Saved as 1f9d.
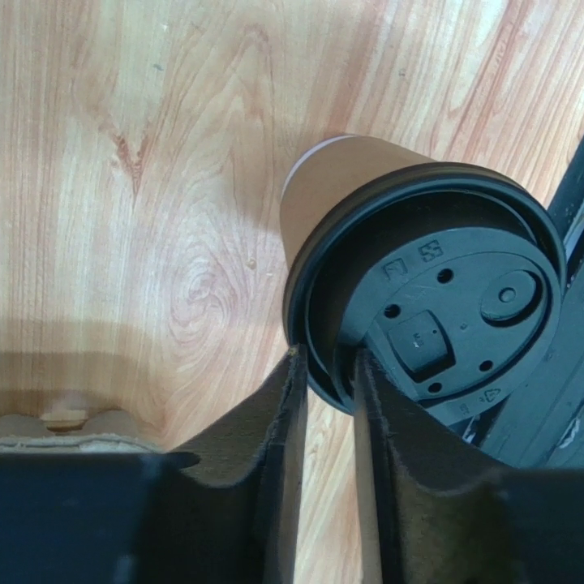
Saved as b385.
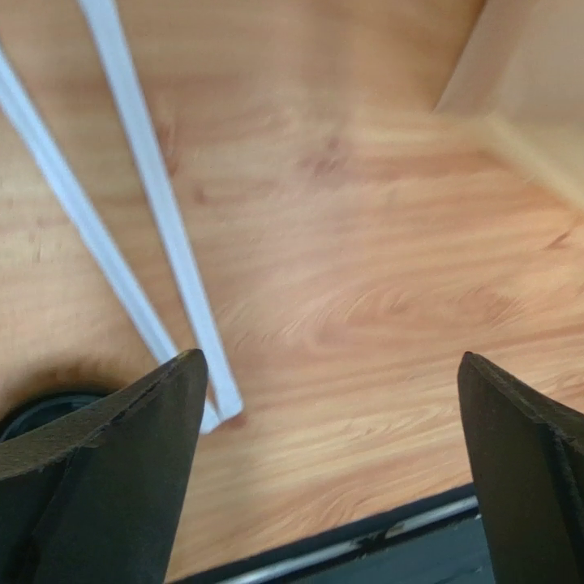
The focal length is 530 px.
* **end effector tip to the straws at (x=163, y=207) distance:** 16 cm
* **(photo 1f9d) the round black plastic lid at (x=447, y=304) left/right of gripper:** Right
